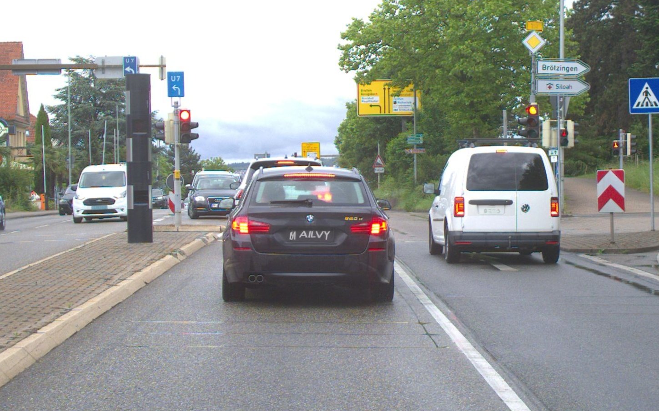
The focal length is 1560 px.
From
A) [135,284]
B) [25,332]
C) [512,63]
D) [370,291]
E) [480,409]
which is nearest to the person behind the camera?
[480,409]

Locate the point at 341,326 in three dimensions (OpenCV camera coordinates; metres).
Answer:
(0.12, 1.12, 14.46)

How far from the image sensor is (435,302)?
16.8m

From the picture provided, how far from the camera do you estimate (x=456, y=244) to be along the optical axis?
24.6 meters

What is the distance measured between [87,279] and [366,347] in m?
6.57

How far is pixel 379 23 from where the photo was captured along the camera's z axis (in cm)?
7552

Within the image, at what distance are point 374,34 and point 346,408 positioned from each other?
63517mm

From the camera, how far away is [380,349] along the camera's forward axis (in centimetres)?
1268

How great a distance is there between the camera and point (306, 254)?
51.6 feet

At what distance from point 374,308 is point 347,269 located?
0.81 m

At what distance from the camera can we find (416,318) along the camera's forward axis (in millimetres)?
15185

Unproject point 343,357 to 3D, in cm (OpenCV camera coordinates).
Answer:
(10, 117, 1205)

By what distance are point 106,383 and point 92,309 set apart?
13.3 ft

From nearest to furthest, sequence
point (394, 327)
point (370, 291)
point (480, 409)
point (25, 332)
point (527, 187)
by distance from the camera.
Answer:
point (480, 409)
point (25, 332)
point (394, 327)
point (370, 291)
point (527, 187)

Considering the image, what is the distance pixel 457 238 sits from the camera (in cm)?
2439

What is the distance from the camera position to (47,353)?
38.5ft

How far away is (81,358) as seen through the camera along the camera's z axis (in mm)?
11764

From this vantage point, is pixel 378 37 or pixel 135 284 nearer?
pixel 135 284

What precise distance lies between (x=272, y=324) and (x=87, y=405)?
4836 mm

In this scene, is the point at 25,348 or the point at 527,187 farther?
the point at 527,187

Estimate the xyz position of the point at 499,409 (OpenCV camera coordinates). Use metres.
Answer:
(1.05, 1.25, 9.62)

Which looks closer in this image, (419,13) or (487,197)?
(487,197)

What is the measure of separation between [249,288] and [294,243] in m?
1.12
